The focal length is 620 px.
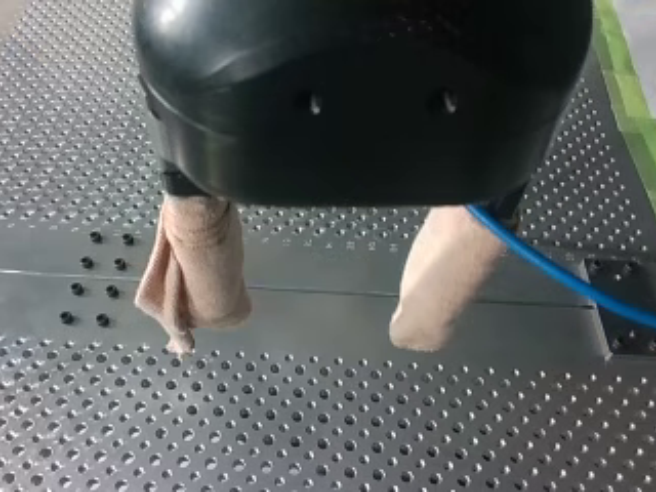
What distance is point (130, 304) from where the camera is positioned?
1.721ft

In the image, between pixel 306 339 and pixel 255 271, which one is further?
pixel 255 271

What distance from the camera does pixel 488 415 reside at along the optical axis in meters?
0.475

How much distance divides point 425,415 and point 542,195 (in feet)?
0.905

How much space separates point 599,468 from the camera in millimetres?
453

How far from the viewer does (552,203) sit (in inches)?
24.67

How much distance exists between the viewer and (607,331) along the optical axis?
52.6cm

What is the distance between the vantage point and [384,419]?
0.469 m

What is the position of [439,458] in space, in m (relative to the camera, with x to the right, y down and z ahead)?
(0.080, 0.153, 0.452)

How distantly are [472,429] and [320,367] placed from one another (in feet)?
0.402

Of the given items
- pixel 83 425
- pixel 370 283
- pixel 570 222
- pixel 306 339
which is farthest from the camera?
pixel 570 222

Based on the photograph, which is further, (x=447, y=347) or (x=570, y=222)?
(x=570, y=222)

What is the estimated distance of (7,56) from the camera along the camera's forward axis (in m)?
0.751

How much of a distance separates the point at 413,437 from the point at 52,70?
1.952ft

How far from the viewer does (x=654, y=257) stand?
1.929ft

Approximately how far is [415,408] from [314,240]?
0.185 m

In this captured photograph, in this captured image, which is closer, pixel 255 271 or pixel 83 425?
pixel 83 425

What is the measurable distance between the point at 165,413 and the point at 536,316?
0.315m

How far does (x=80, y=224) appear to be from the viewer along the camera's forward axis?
1.909 feet

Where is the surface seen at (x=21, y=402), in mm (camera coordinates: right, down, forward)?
(-233, 119, 459)

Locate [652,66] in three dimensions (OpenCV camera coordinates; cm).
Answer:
(39.7, -21.9, 79.7)

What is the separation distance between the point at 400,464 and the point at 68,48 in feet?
2.090

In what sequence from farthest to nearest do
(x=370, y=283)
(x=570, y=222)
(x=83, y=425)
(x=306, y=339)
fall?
(x=570, y=222), (x=370, y=283), (x=306, y=339), (x=83, y=425)
